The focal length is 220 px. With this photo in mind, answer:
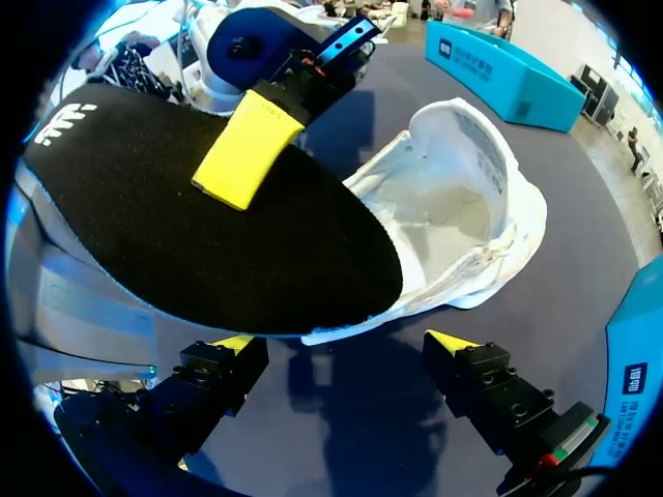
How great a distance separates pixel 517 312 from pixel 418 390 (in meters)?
0.13

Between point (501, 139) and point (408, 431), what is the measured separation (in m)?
0.22

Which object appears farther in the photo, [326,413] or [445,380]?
[326,413]

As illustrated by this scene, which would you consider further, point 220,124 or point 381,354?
point 381,354

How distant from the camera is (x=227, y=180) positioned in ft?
0.20

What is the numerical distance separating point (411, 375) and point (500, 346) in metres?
0.10

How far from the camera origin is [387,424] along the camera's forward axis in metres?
0.15

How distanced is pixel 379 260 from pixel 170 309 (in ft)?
0.28

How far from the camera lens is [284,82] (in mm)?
73

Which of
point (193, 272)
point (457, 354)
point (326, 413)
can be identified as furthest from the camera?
point (326, 413)

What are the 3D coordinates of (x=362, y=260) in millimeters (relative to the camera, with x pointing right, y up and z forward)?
(7, -2, 95)

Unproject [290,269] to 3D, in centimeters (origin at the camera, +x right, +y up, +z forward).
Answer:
(-1.9, -0.5, 7.1)

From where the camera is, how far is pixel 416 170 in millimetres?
124

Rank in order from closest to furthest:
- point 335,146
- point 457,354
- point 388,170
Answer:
point 457,354 → point 388,170 → point 335,146

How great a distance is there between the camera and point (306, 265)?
3.00 inches

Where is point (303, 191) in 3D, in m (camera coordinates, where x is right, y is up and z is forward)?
(-0.017, 0.026, 0.085)

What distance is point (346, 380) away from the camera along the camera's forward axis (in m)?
0.17

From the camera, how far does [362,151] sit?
0.27m

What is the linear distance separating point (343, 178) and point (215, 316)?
231mm

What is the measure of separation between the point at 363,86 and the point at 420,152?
1.202 ft

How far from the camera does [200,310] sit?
46mm

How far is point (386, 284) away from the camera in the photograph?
0.329 ft
